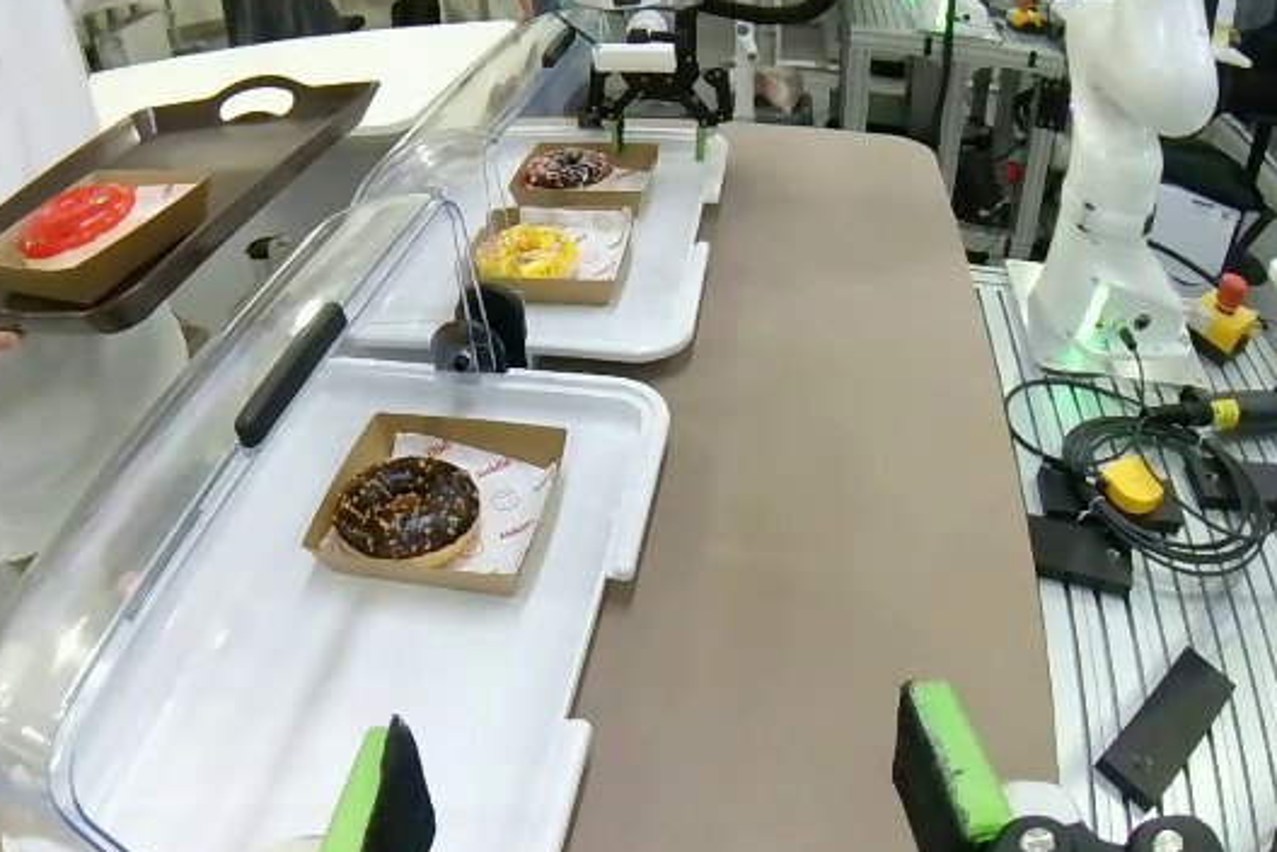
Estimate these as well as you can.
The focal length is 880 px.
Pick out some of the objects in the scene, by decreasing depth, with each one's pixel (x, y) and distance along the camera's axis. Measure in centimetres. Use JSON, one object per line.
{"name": "brown cardboard tray", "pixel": [634, 163], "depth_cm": 93.8}
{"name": "chocolate donut", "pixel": [564, 168], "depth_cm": 88.4}
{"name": "yellow donut", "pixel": [526, 252], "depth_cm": 76.0}
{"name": "brown cardboard tray", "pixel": [552, 291], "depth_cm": 73.2}
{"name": "white plastic tray", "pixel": [654, 315], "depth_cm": 71.4}
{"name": "brown cardboard tray", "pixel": [538, 446], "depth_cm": 58.7}
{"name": "chocolate donut", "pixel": [402, 509], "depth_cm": 53.9}
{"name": "red donut", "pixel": [83, 214], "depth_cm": 48.5}

